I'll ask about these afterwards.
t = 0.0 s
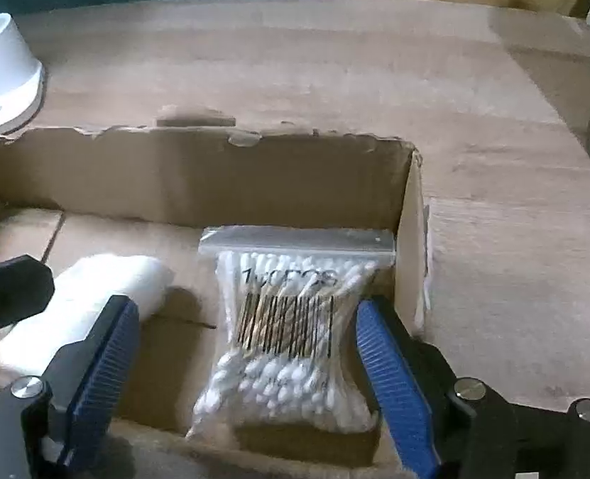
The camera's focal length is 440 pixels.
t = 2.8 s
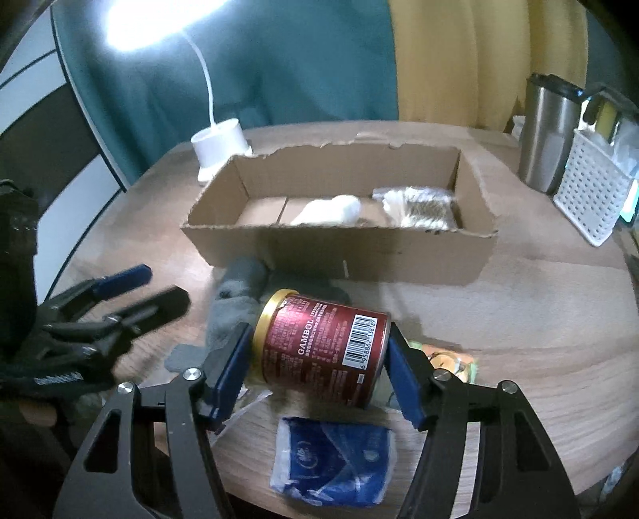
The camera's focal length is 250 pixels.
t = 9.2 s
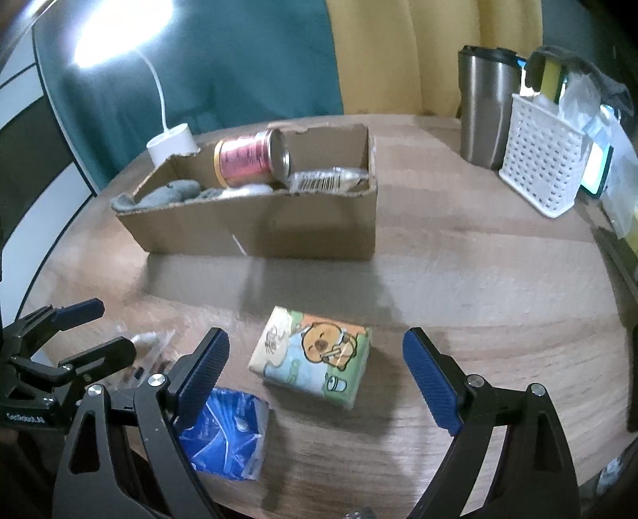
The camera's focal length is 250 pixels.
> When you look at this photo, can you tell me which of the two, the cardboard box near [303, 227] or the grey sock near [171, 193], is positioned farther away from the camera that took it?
the grey sock
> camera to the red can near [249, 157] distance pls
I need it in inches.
about 8.1 in
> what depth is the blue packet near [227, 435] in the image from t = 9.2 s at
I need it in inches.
about 4.4 in
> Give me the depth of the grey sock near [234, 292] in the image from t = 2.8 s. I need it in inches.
about 6.9 in
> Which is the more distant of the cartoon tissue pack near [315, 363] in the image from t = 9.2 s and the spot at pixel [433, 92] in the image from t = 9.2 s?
the spot at pixel [433, 92] in the image from t = 9.2 s
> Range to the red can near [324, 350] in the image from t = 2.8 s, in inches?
about 4.0 in
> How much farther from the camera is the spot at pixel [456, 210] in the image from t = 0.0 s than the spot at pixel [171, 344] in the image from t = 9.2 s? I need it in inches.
2.3 in
